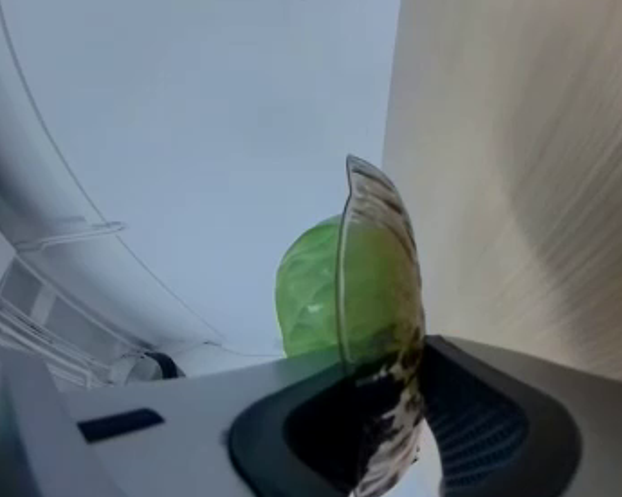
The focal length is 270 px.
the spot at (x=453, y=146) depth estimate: 26.7 cm
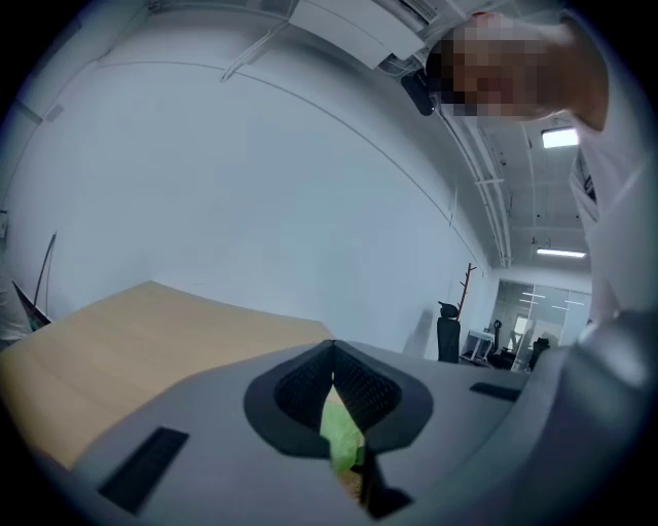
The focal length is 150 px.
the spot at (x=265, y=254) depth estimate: 76.1 cm
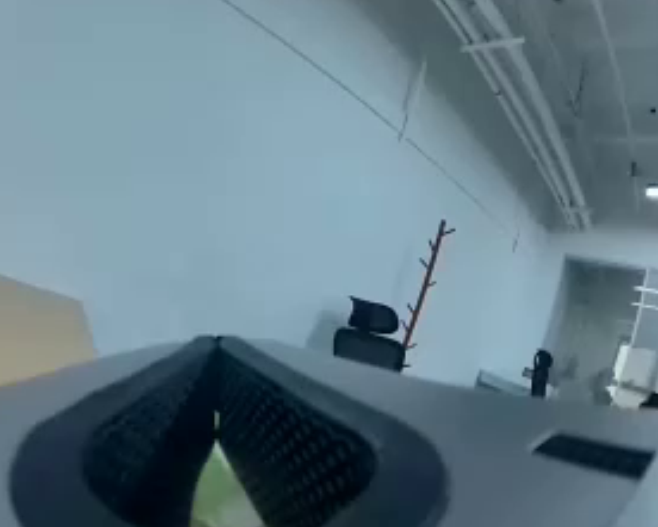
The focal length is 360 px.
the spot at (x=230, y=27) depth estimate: 118.9 cm
